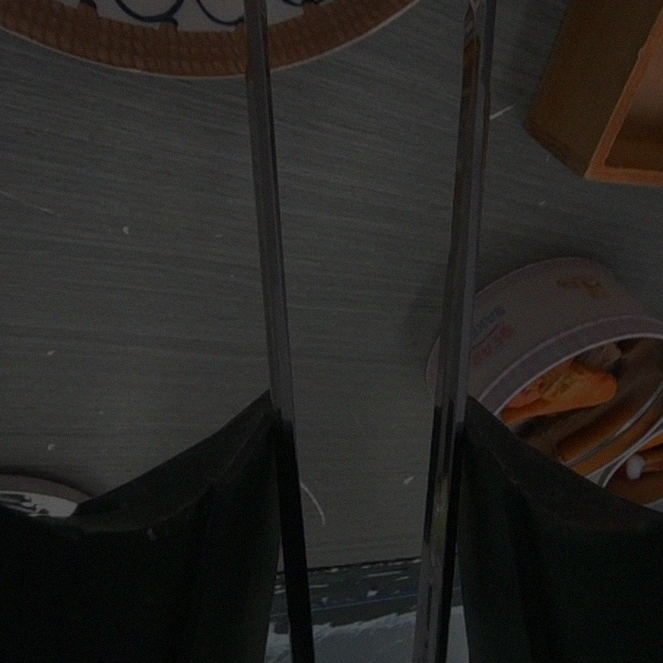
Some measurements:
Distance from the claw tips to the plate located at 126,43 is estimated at 12.0 centimeters.
